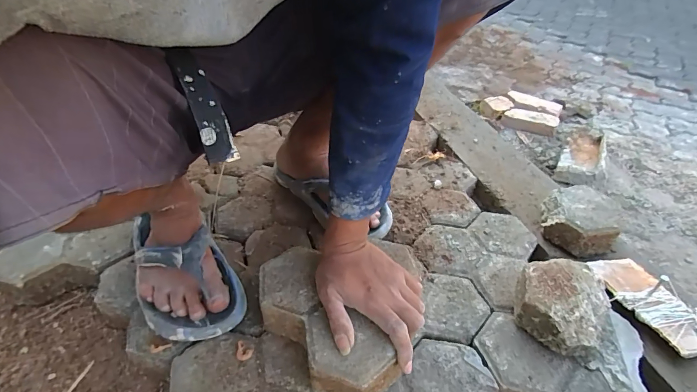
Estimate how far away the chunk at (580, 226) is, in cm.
57.5
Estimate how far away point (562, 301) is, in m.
0.417
